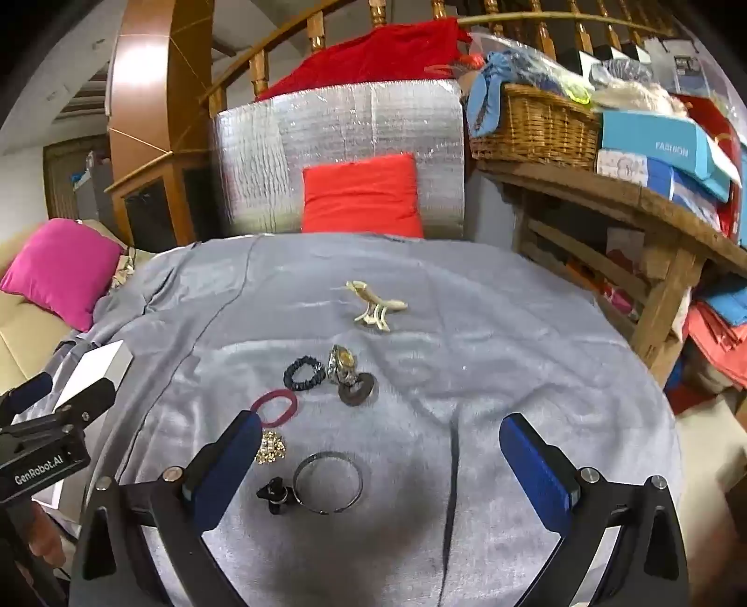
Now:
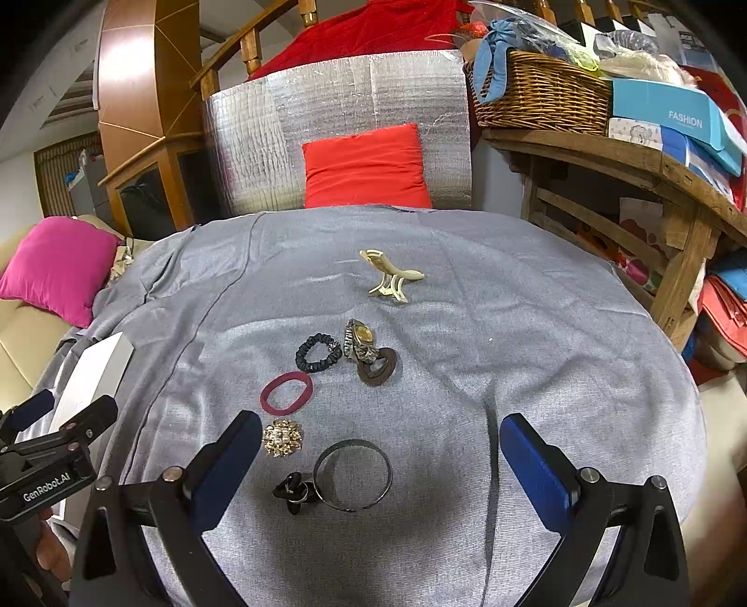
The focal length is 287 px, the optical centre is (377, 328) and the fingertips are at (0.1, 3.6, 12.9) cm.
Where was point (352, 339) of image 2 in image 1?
[335, 363]
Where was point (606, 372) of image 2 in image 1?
[572, 400]
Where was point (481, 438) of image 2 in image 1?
[444, 456]
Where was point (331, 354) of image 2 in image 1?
[316, 375]
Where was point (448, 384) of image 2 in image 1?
[419, 407]
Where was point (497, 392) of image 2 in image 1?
[462, 416]
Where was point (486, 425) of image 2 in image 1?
[450, 444]
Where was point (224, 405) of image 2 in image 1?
[217, 415]
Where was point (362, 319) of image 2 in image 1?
[345, 344]
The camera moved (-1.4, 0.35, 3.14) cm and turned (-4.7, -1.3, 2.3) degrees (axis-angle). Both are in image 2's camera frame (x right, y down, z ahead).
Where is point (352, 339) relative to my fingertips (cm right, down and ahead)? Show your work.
In image 1: (335, 363)
Lens distortion: small
Without the rotation = (335, 363) rotated by (4.7, 1.3, -2.3) degrees = (343, 341)
Parallax in x = 343 - 352 = -9 px, too small to triangulate
Depth by eye ~ 30.8 cm
Right of the camera = (x - centre x) * depth / focal length = (352 - 377) * 30.8 / 287 = -2.7 cm
Down from the camera = (y - centre y) * depth / focal length = (339 - 328) * 30.8 / 287 = 1.2 cm
From the fingertips = (right, down, depth) - fingertips = (-2.7, 1.2, 30.8) - (0.1, 3.6, 12.9) = (-2.8, -2.4, 17.9) cm
If I closed now, would that point be between the fingertips? no
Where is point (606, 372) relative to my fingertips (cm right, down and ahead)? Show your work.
In image 1: (572, 400)
Lens distortion: too large to triangulate
Depth by eye ~ 22.7 cm
Right of the camera ~ 23.9 cm
Down from the camera ~ 4.6 cm
From the fingertips = (right, down, depth) - fingertips = (23.9, 4.6, 22.7) - (0.1, 3.6, 12.9) = (23.8, 1.0, 9.8) cm
If I closed now, would that point be between the fingertips? no
